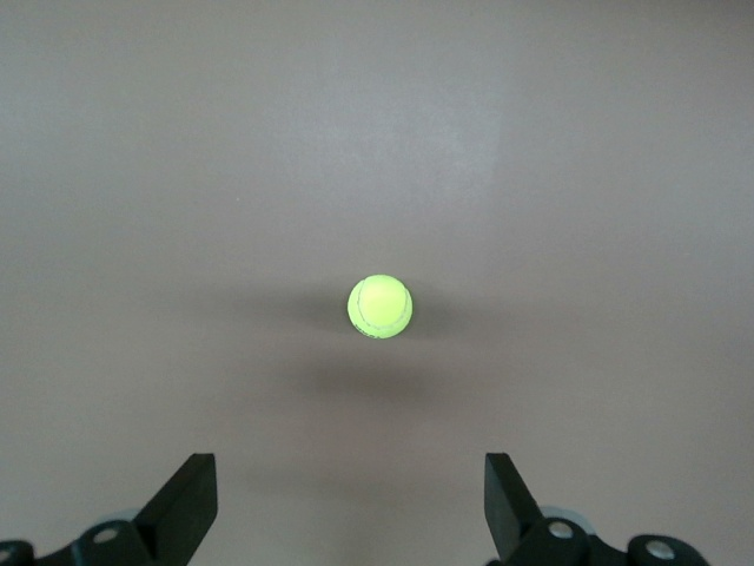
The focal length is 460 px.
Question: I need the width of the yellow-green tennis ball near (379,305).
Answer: Approx. 6.5 centimetres

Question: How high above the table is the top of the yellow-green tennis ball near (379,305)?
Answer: Approx. 4.8 centimetres

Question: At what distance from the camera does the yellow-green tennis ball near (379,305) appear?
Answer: Approx. 46.0 centimetres

